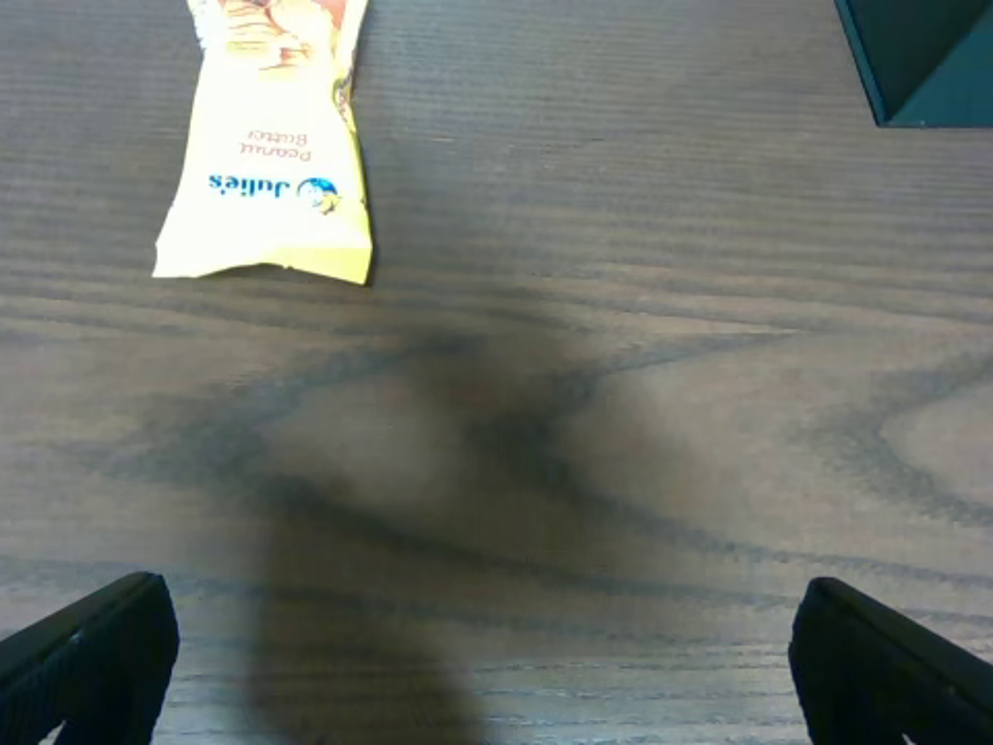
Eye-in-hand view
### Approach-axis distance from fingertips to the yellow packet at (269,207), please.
Approximately 13.7 cm

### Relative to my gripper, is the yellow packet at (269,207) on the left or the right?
Left

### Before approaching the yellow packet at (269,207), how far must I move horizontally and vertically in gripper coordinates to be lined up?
6.4 cm to the left, 2.7 cm up

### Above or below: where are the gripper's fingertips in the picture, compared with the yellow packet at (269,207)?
Below

